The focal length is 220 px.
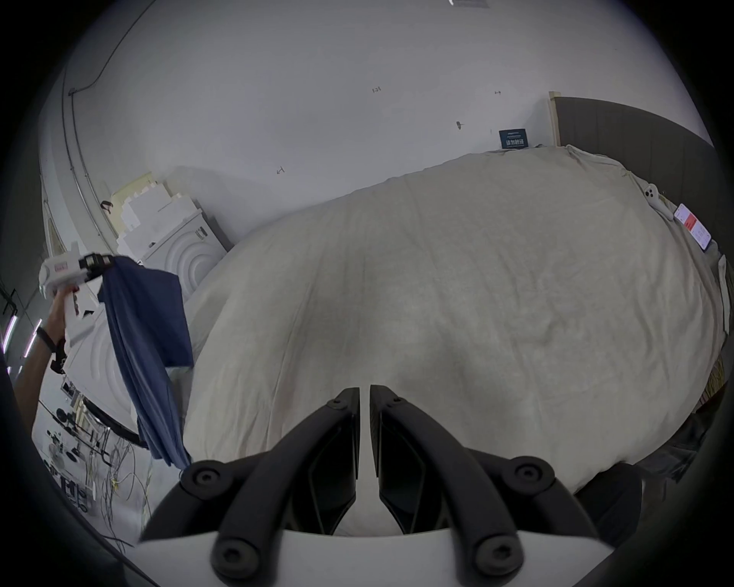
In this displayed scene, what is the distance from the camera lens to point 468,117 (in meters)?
0.775

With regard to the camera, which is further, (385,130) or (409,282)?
(385,130)

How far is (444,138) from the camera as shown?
874 mm

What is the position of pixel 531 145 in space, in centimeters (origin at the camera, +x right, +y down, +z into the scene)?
(91.5, -82.9, 78.5)

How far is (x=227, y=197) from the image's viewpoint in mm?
1138

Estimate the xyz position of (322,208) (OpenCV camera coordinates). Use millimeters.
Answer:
(-204, -392, 935)

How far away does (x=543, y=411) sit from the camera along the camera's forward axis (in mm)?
156

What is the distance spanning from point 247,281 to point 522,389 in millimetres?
728

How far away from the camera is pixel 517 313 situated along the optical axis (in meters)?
0.249

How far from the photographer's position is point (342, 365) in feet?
0.970

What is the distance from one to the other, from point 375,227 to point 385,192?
313 mm

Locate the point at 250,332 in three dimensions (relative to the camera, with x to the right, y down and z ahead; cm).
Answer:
(-25.5, 8.5, 42.9)

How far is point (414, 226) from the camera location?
0.499 metres

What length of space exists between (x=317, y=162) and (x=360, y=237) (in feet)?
2.484

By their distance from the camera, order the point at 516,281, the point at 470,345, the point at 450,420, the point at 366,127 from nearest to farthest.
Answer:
the point at 450,420
the point at 470,345
the point at 516,281
the point at 366,127

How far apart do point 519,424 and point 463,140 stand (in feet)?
3.963

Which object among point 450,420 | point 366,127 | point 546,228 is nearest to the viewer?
point 450,420

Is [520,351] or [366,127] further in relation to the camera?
[366,127]

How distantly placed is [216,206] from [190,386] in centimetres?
129.9

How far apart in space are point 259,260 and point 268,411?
598 millimetres

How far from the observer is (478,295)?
0.967ft

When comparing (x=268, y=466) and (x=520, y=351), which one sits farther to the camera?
(x=520, y=351)

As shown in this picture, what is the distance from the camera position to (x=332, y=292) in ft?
1.399
